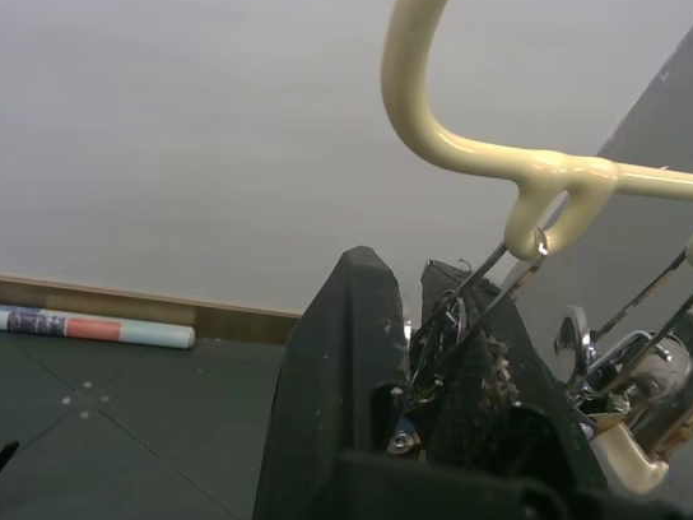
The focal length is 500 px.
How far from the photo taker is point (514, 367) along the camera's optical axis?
7.0 centimetres

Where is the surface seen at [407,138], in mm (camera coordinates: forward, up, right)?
(77, 19, 9)

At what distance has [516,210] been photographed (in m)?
0.085

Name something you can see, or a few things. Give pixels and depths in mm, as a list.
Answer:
- outermost small metal clip (468, 283): 86 mm

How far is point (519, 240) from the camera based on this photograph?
87mm

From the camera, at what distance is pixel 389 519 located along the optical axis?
0.051m

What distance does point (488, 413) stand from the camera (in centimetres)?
6.8

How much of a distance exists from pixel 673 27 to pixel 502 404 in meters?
0.943

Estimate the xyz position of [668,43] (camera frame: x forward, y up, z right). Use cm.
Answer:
(78.4, 35.1, 52.3)

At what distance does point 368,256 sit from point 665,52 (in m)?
0.939

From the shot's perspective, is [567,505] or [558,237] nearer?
[567,505]

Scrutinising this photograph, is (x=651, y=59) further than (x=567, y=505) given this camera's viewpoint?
Yes

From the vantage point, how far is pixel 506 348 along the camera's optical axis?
72 mm

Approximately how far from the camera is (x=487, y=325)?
7.6 centimetres

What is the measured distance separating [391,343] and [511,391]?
0.017 m

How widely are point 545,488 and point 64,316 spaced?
3.394 feet

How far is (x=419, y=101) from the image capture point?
0.241 feet
